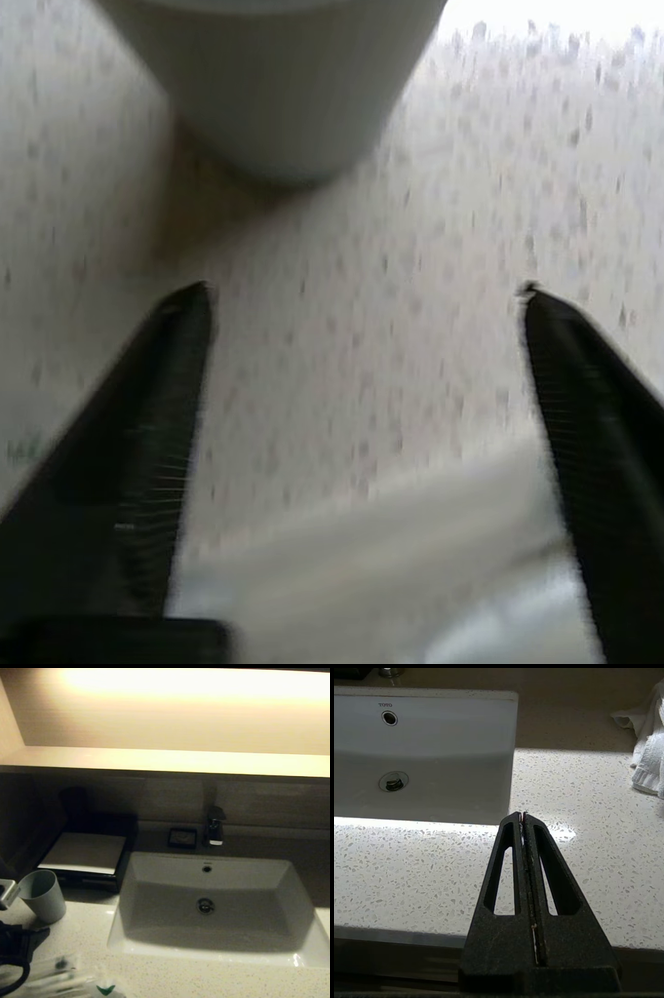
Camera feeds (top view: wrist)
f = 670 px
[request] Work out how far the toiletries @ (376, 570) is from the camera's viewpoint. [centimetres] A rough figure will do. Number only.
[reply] 18
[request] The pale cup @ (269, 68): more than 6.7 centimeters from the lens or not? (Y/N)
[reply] Y.
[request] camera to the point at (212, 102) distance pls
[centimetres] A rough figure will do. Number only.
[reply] 13
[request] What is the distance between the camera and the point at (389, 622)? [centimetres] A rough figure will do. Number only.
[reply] 18
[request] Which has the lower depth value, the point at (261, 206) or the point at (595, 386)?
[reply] point at (595, 386)
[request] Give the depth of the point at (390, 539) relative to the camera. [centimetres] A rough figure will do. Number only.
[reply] 18
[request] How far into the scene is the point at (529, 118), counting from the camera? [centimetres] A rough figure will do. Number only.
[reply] 20
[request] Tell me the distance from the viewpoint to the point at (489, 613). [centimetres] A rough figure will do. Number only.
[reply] 18
